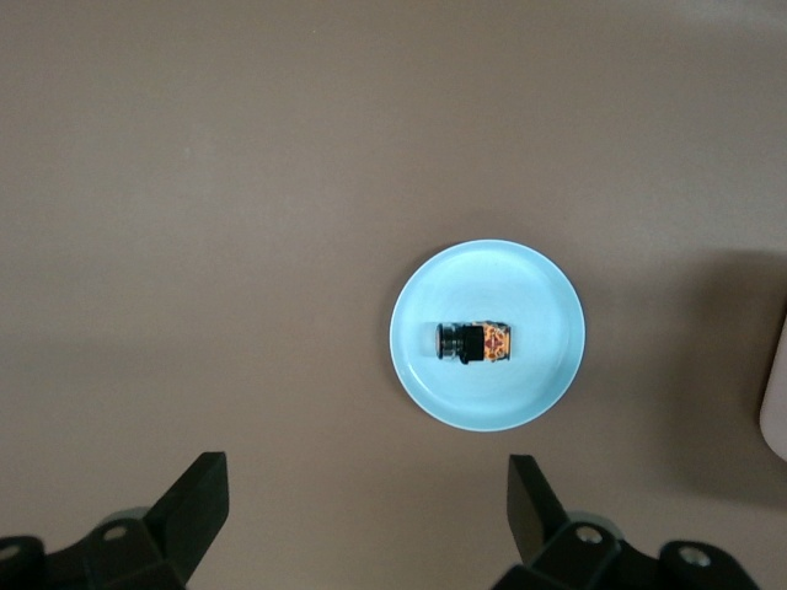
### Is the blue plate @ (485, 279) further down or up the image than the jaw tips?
up

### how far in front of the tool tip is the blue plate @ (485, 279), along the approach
30.3 cm

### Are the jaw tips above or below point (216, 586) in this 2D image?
above

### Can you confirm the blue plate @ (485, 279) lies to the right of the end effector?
yes

